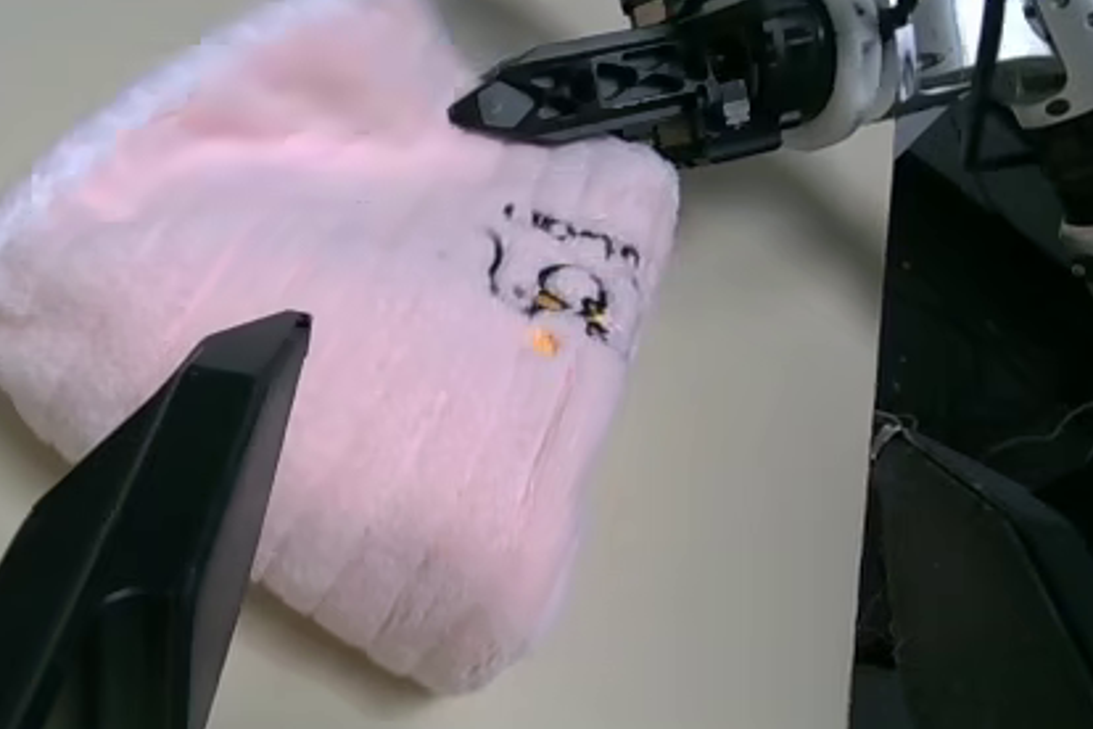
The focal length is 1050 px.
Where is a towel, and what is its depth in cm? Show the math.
Pixel: (289, 170)
Edge pixels: (101, 113), (586, 474)
Size in the image = √((586 − 101)² + (474 − 113)²) = 605 px
Physical size ≈ 13.2 cm
Depth = focal length × physical size ÷ size in the image = 1050 × 13.2 ÷ 605 = 22.9 cm
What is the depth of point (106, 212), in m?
0.21
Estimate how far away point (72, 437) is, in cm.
20.5
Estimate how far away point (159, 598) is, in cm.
7.3
